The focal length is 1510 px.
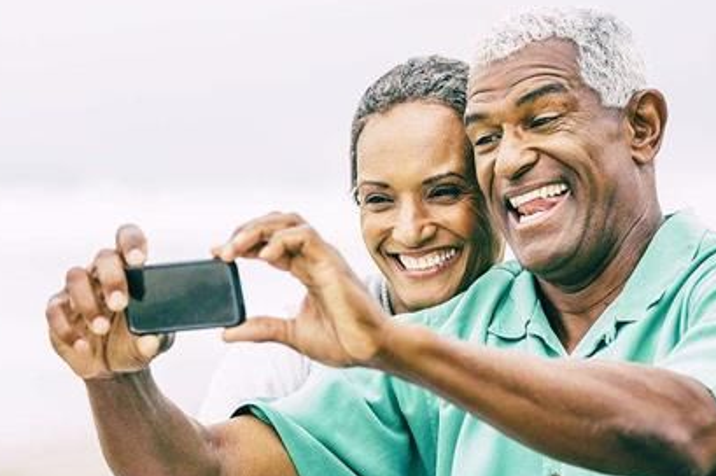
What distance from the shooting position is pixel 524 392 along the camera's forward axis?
233 cm

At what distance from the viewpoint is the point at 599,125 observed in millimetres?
3109

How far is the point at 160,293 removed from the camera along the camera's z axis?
2603 millimetres

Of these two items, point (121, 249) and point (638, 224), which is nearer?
point (121, 249)

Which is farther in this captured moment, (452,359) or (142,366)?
(142,366)

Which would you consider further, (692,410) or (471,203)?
(471,203)

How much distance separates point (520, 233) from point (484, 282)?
0.81 feet

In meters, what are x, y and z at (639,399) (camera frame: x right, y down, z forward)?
(0.43, 0.25, 2.36)

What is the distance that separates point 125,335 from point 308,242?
596mm

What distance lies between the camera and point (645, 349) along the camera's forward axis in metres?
2.89

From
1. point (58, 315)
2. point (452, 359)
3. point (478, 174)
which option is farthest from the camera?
point (478, 174)

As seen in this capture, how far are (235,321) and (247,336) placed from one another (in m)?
0.10

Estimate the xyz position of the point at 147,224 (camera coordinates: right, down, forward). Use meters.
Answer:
(-3.10, -0.19, 22.25)

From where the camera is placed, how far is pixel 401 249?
3.50 m

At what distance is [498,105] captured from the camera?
123 inches

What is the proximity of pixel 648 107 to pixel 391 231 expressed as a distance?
0.67 meters

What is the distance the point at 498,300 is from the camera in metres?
3.25

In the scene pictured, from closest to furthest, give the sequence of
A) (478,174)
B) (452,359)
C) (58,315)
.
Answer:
1. (452,359)
2. (58,315)
3. (478,174)

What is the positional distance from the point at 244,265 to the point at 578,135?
40.7 feet

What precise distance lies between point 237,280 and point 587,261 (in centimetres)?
85

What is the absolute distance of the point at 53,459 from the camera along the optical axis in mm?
12254

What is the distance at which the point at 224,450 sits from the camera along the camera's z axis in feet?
9.94

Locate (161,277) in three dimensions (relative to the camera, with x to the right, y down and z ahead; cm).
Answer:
(-34, 7, 261)
